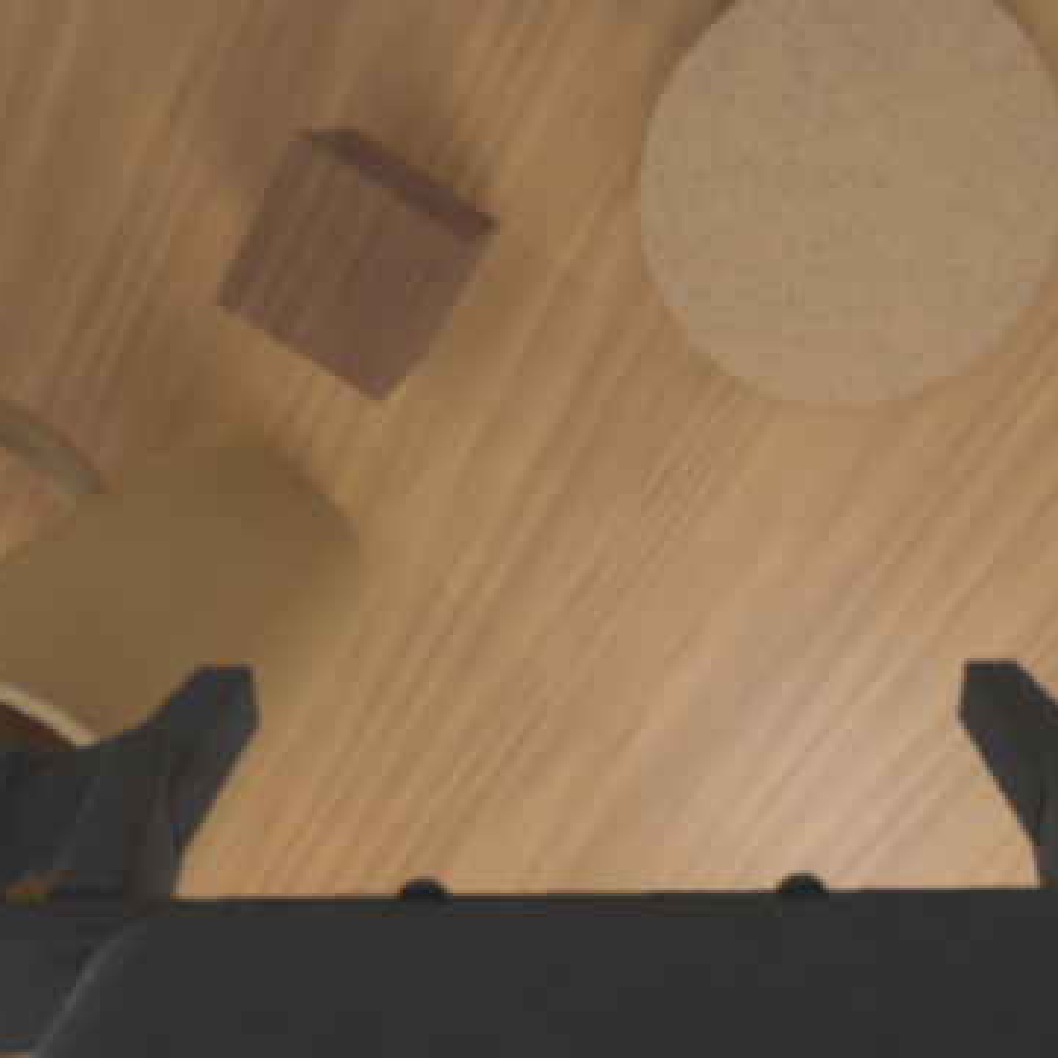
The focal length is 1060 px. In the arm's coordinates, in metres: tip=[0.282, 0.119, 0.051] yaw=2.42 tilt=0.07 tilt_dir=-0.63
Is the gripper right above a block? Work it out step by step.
Block: pixel (354, 260)
Going straight down, the gripper lands at: (640, 459)
Error right in the image ~ -0.052 m
Error up in the image ~ 0.050 m
Image right, in the arm's axes = (cos(yaw), sin(yaw)) = (cos(2.42), sin(2.42)) = (-0.751, 0.661)
Image up, in the arm's axes = (-sin(yaw), cos(yaw)) = (-0.661, -0.751)
Move = error right * image right + error up * image up = -0.052 * (-0.751, 0.661) + 0.050 * (-0.661, -0.751) = (0.006, -0.072) m
Target = tip + move = (0.282, 0.119) + (0.006, -0.072) = (0.288, 0.047) m
Distance to move = sqrt(0.006**2 + (-0.072)**2) = 0.072 m
Lined up (within 0.02 m)? 0.072 >= 0.02, so no
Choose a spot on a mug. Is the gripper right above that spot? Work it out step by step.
Mug: pixel (30, 630)
Going straight down, the gripper lands at: (640, 459)
Error right in the image ~ -0.091 m
Error up in the image ~ 0.000 m
Image right, in the arm's axes = (cos(yaw), sin(yaw)) = (cos(2.42), sin(2.42)) = (-0.751, 0.661)
Image up, in the arm's axes = (-sin(yaw), cos(yaw)) = (-0.661, -0.751)
Move = error right * image right + error up * image up = -0.091 * (-0.751, 0.661) + 0.000 * (-0.661, -0.751) = (0.068, -0.060) m
Target = tip + move = (0.282, 0.119) + (0.068, -0.060) = (0.350, 0.059) m
Distance to move = sqrt(0.068**2 + (-0.060)**2) = 0.091 m
Lined up (within 0.02 m)? 0.091 >= 0.02, so no
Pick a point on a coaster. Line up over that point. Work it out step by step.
Coaster: pixel (853, 192)
Going straight down, the gripper lands at: (640, 459)
Error right in the image ~ 0.044 m
Error up in the image ~ 0.061 m
Image right, in the arm's axes = (cos(yaw), sin(yaw)) = (cos(2.42), sin(2.42)) = (-0.751, 0.661)
Image up, in the arm's axes = (-sin(yaw), cos(yaw)) = (-0.661, -0.751)
Move = error right * image right + error up * image up = 0.044 * (-0.751, 0.661) + 0.061 * (-0.661, -0.751) = (-0.073, -0.017) m
Target = tip + move = (0.282, 0.119) + (-0.073, -0.017) = (0.209, 0.102) m
Distance to move = sqrt((-0.073)**2 + (-0.017)**2) = 0.075 m
Already lined up (within 0.02 m)? 0.075 >= 0.02, so no
